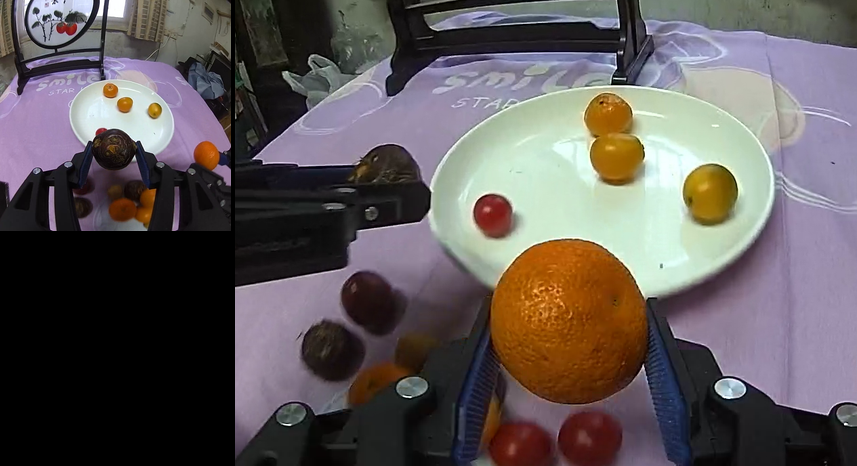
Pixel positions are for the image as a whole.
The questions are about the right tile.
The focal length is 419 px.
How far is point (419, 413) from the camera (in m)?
0.07
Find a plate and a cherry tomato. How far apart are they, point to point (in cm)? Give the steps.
Plate: pixel (544, 162), depth ≈ 36.1 cm
Cherry tomato: pixel (494, 214), depth ≈ 28.4 cm
Difference in the image plane ≈ 5.2 cm
Depth difference = 36.1 − 28.4 = 7.7 cm
Straight-line distance = √(difference in the image plane² + depth difference²) = √(5.2² + 7.7²) = 9.3 cm
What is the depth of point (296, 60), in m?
1.31
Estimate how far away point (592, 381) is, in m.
0.09
